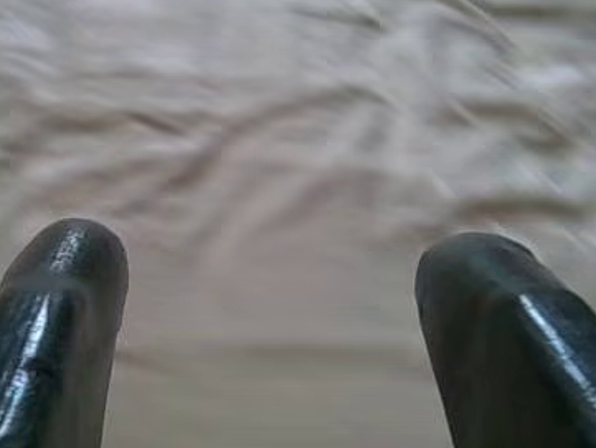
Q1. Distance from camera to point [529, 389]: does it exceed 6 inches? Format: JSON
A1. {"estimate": false}

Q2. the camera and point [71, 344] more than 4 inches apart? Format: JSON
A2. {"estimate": false}

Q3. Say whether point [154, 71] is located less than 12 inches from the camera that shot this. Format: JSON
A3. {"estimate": false}

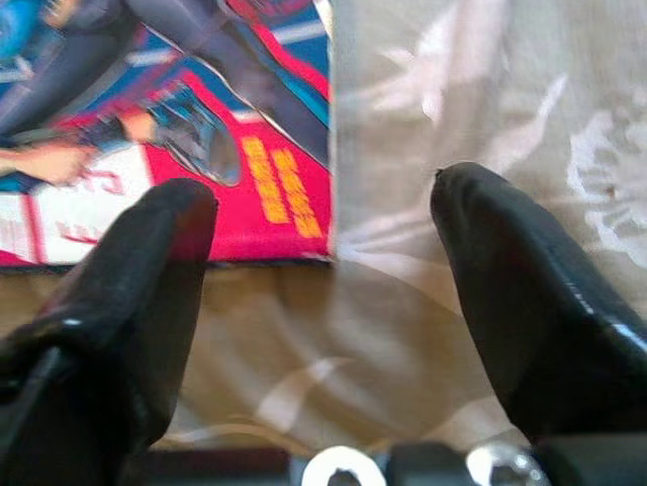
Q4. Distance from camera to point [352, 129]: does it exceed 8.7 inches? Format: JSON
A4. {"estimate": false}

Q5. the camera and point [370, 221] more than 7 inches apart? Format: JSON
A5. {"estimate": false}

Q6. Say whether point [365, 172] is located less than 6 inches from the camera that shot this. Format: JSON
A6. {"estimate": true}

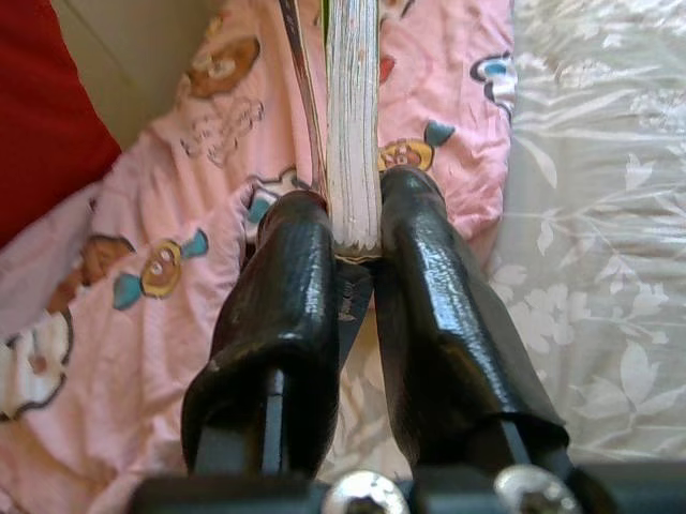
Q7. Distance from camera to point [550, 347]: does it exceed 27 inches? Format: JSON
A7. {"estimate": false}

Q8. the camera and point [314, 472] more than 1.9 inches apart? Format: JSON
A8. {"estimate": true}

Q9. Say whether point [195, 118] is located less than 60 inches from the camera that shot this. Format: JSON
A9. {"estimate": true}

